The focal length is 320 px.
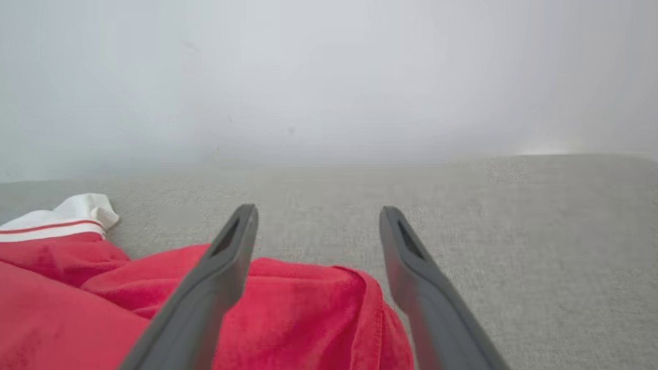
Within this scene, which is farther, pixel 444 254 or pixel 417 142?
pixel 417 142

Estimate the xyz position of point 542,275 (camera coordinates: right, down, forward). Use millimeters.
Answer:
(138, 58, 204)

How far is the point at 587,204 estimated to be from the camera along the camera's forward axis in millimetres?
244

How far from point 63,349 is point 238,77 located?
0.45 m

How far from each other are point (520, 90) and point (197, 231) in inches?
18.75

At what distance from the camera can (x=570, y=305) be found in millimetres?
187

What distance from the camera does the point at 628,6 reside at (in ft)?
1.24

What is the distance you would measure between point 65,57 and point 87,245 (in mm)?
504

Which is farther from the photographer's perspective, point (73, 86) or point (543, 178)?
point (73, 86)

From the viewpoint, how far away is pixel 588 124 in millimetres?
486

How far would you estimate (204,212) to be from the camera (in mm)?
313

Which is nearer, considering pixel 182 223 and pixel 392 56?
pixel 182 223

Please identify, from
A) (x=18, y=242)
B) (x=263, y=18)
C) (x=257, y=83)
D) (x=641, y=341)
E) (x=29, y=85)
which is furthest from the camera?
(x=29, y=85)

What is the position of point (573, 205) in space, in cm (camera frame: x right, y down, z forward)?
(19.0, 1.6, 24.6)

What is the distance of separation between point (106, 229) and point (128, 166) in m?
0.48

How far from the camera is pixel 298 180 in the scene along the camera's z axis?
0.33 m

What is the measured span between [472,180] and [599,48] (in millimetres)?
314

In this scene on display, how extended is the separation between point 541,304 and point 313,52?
1.407 ft

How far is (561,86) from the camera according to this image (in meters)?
0.46

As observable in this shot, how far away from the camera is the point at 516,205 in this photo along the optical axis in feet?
0.83

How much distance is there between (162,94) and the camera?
1.883 feet

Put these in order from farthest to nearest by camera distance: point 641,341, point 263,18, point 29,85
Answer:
point 29,85 > point 263,18 > point 641,341

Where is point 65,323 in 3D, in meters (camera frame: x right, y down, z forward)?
(-0.157, 0.082, 0.178)
